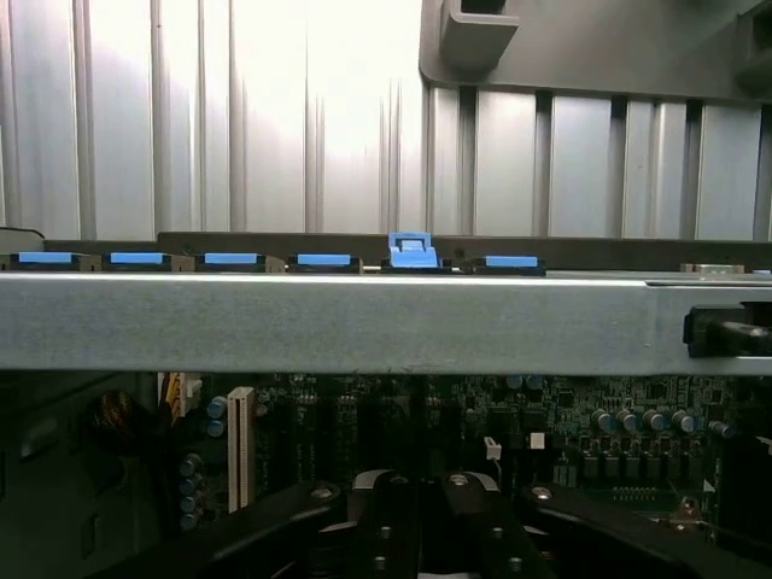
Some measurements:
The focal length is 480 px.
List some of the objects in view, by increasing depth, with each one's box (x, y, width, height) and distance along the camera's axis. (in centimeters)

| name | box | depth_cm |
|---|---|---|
| silver metal bar | [0, 273, 772, 102] | 8.2 |
| blue plastic latch | [17, 251, 57, 13] | 10.2 |
| blue plastic latch | [110, 252, 54, 13] | 10.2 |
| blue plastic latch | [297, 253, 54, 14] | 10.2 |
| blue plastic latch | [485, 256, 54, 13] | 10.2 |
| blue plastic latch | [204, 252, 55, 13] | 10.3 |
| blue plastic latch | [388, 232, 51, 37] | 11.4 |
| white expansion slot | [227, 387, 29, 126] | 22.5 |
| blue capacitor | [206, 396, 22, 24] | 22.8 |
| blue capacitor | [206, 420, 20, 18] | 22.9 |
| blue capacitor | [179, 454, 24, 24] | 23.1 |
| blue capacitor | [179, 474, 24, 22] | 23.2 |
| blue capacitor | [180, 510, 21, 22] | 23.2 |
| blue capacitor | [179, 496, 19, 18] | 23.2 |
| green circuit board | [179, 374, 564, 154] | 23.6 |
| gray plastic bracket | [420, 0, 352, 103] | 23.9 |
| corrugated metal panel | [0, 0, 772, 240] | 24.3 |

